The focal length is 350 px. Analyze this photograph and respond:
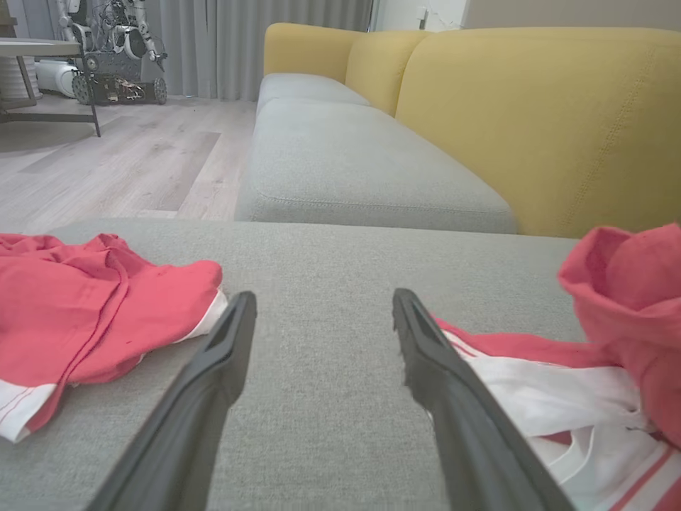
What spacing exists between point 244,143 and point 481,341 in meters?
2.11

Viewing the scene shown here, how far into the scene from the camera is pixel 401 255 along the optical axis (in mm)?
393

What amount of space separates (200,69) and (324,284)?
3.68 meters

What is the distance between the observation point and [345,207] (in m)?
0.63

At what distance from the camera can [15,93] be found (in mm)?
2250

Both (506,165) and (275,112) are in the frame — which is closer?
(506,165)

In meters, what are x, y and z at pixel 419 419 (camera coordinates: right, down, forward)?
(0.050, 0.103, 0.216)

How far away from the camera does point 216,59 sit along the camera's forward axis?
324.3 centimetres

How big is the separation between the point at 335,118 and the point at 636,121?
0.77m

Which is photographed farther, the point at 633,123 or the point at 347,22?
the point at 347,22

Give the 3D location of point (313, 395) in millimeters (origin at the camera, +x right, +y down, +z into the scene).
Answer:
(-17, 91, 220)

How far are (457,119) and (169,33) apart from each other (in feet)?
10.48

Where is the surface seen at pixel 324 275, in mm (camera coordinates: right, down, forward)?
(-16, 19, 337)

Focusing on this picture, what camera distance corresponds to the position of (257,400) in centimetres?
21.2

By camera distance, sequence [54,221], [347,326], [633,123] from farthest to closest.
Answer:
[54,221], [633,123], [347,326]

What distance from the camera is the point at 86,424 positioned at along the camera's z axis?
18.4 centimetres

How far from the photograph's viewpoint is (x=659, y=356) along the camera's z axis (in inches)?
6.60

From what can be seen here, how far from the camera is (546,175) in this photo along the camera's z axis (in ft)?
2.33

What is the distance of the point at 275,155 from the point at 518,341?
636mm

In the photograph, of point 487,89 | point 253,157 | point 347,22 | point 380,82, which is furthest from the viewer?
point 347,22

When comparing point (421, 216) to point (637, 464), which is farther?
point (421, 216)

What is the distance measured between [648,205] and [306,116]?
2.923 ft

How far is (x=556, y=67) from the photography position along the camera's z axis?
0.72 meters
